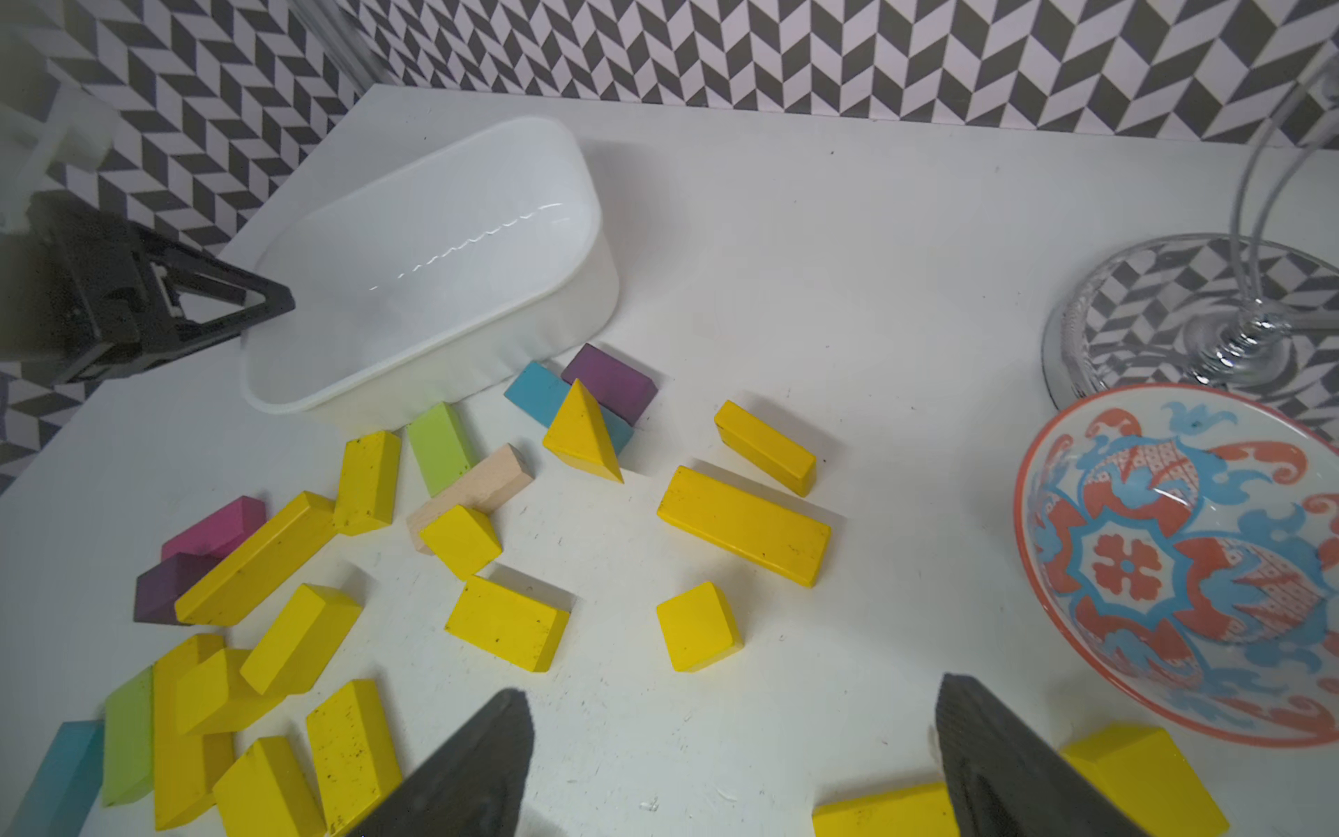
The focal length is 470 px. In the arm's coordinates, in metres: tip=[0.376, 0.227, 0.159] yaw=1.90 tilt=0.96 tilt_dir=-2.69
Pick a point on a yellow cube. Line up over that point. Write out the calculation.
Yellow cube: at (699, 629)
Going straight down, the gripper lands at: (759, 700)
Offset right in the image ≈ -0.024 m
Offset up in the image ≈ 0.027 m
Image right, in the arm's axes = (cos(yaw), sin(yaw)) = (cos(1.90), sin(1.90)) = (-0.323, 0.946)
Image up, in the arm's axes = (-sin(yaw), cos(yaw)) = (-0.946, -0.323)
Move = offset right × image right + offset up × image up = -0.024 × (-0.323, 0.946) + 0.027 × (-0.946, -0.323) = (-0.018, -0.031) m
Target = tip + move = (0.376, 0.227) + (-0.018, -0.031) = (0.358, 0.196) m
Distance to move = √((-0.018)² + (-0.031)²) = 0.036 m
Lined up already (within 0.02 m)? 0.036 ≥ 0.02, so no
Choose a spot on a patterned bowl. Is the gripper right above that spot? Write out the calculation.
Patterned bowl: at (1178, 492)
Going straight down, the gripper lands at: (759, 700)
Offset right in the image ≈ 0.193 m
Offset up in the image ≈ 0.078 m
Image right, in the arm's axes = (cos(yaw), sin(yaw)) = (cos(1.90), sin(1.90)) = (-0.323, 0.946)
Image up, in the arm's axes = (-sin(yaw), cos(yaw)) = (-0.946, -0.323)
Move = offset right × image right + offset up × image up = 0.193 × (-0.323, 0.946) + 0.078 × (-0.946, -0.323) = (-0.136, 0.157) m
Target = tip + move = (0.376, 0.227) + (-0.136, 0.157) = (0.240, 0.384) m
Distance to move = √((-0.136)² + 0.157²) = 0.208 m
Lined up (within 0.02 m)? 0.208 ≥ 0.02, so no
